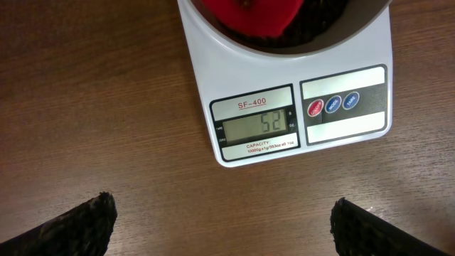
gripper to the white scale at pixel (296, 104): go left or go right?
From what I can see, right.
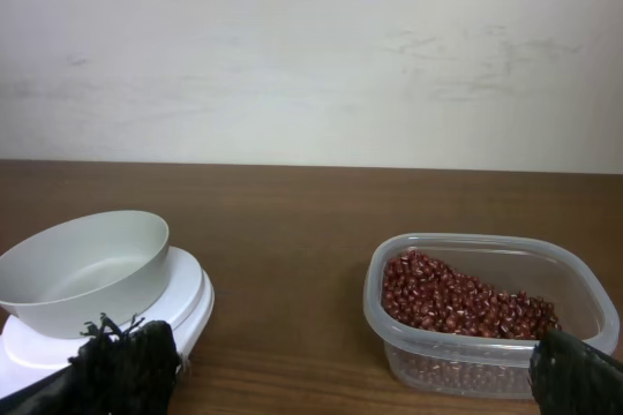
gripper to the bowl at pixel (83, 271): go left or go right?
From what I can see, left.
